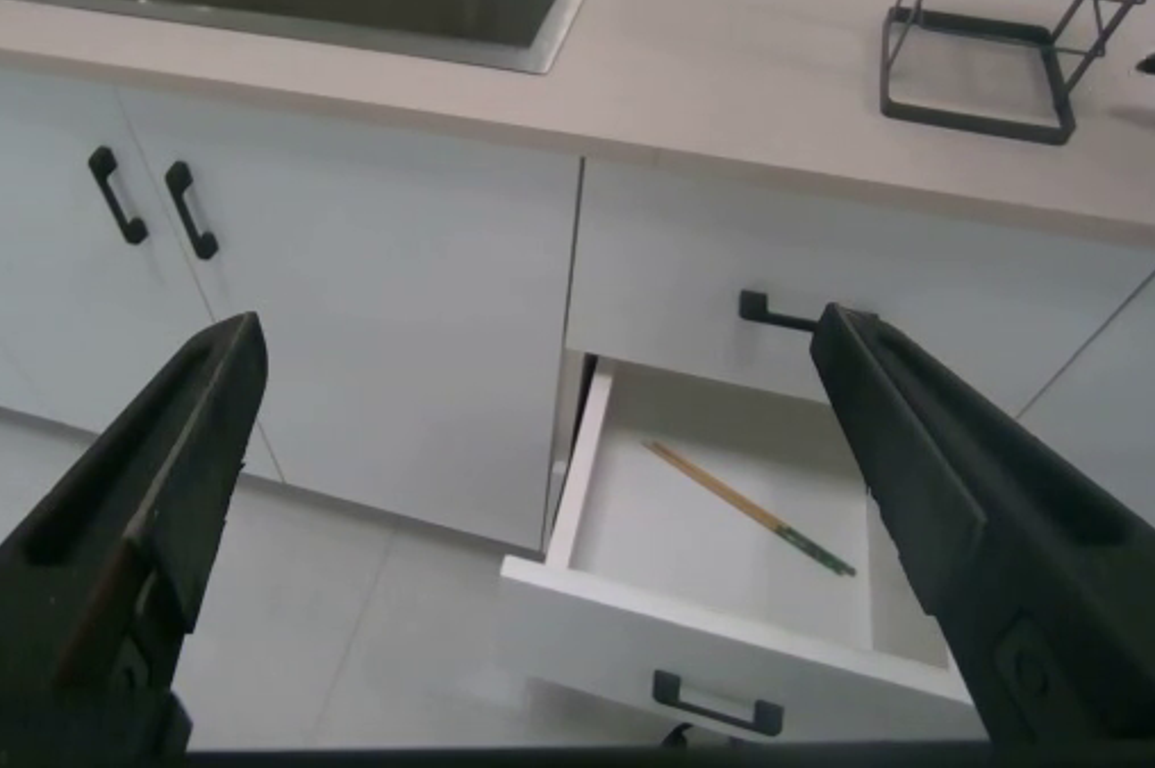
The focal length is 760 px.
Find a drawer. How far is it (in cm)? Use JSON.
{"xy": [999, 294], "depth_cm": 51.3}
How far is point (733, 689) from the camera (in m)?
0.581
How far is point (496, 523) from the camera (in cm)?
96.5
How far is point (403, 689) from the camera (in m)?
0.994
